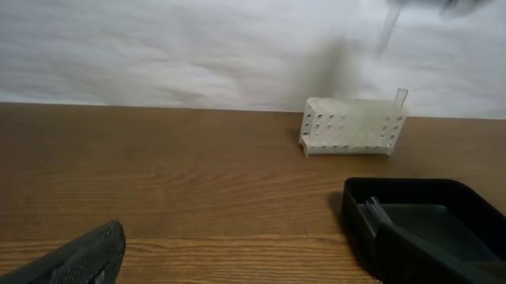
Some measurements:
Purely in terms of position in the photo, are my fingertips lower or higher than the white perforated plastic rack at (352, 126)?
lower

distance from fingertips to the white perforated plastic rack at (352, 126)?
~41.7 cm

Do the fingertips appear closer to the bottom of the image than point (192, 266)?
no

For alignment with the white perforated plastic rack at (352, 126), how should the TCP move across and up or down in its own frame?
17.8 cm right, 10.4 cm down

